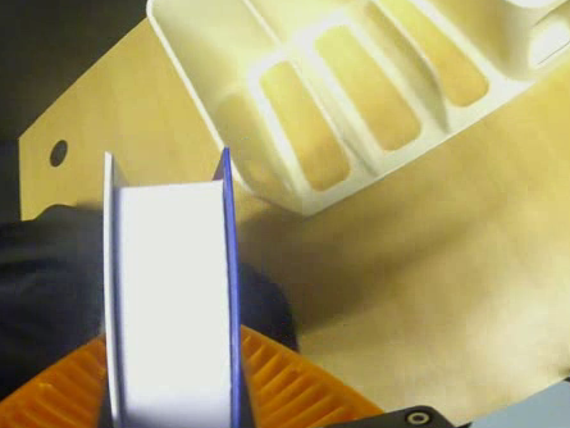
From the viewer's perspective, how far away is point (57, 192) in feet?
2.05

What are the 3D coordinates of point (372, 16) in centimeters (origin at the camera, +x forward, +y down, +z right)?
(42.5, -25.2, 11.9)

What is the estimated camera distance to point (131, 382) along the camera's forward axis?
10.4 centimetres

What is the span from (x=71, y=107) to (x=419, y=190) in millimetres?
622

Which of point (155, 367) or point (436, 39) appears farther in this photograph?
point (436, 39)

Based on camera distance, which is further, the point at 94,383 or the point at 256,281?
the point at 256,281

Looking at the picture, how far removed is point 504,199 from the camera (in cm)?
34.9

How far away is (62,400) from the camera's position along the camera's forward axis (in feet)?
0.29

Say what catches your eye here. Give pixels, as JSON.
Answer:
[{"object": "bag", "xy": [17, 290]}]

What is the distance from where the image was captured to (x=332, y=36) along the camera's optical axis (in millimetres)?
444

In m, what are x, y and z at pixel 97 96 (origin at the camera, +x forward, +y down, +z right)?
(0.628, -0.230, -0.318)

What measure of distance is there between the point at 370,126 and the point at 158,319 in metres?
0.36

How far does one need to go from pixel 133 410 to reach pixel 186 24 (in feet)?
1.27

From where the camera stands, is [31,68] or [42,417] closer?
[42,417]

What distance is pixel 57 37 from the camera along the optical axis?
1.728 feet

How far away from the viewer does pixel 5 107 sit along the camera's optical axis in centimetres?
59.8

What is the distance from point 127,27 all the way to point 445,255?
2.054 feet

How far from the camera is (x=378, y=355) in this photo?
373 millimetres
